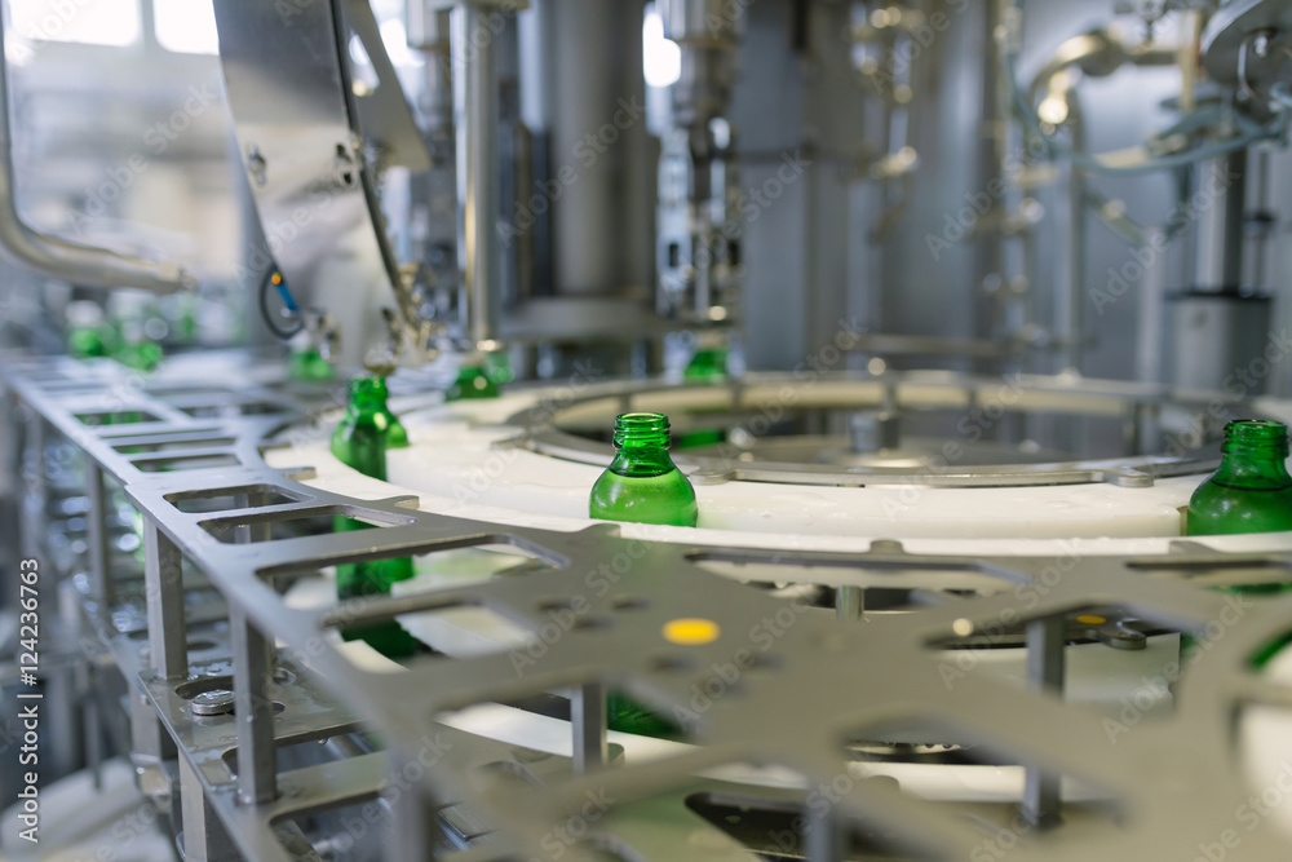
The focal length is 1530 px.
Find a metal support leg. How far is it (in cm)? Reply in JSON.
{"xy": [1047, 681], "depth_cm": 64.5}
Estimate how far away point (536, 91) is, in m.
1.51
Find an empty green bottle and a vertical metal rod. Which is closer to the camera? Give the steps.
Empty green bottle: at (642, 502), depth ≈ 79.9 cm
Vertical metal rod: at (1075, 261), depth ≈ 176.1 cm
Depths: 79.9 < 176.1
Closer to the camera: empty green bottle
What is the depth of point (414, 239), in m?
1.47
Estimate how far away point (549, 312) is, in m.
1.51
